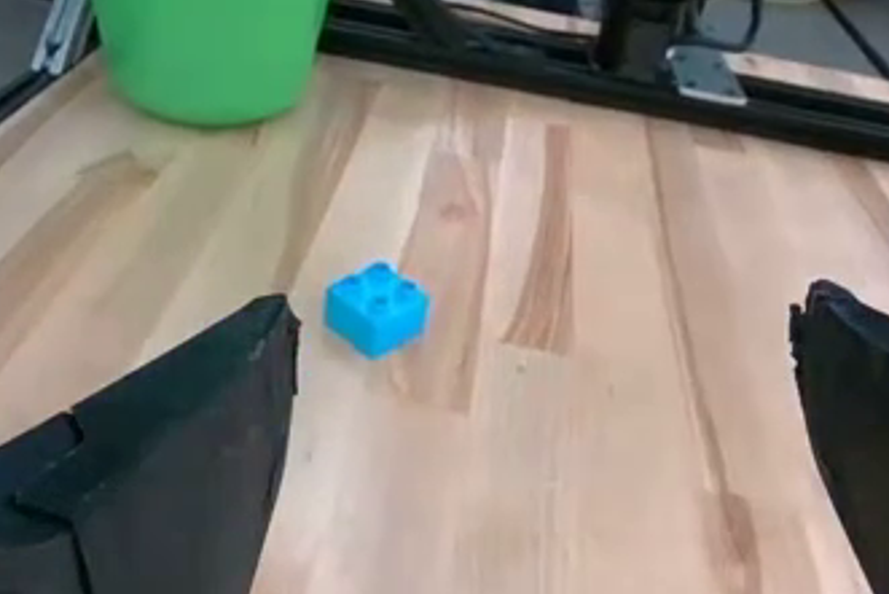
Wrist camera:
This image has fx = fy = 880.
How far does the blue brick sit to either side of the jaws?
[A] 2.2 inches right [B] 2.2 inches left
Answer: B
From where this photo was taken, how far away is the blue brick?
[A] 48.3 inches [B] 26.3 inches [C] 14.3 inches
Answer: C
